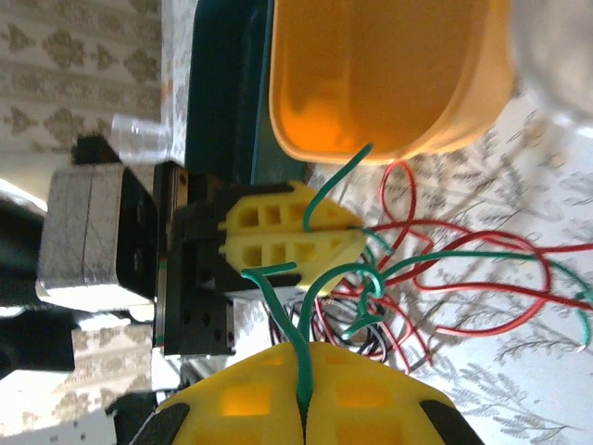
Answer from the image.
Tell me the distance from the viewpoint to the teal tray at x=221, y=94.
about 16.6 in
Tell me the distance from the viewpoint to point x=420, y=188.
about 9.8 in
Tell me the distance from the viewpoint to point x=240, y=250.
about 6.5 in
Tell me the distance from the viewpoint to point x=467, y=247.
about 8.8 in
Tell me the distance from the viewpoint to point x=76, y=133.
about 27.3 in
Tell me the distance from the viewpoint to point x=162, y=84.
about 27.4 in
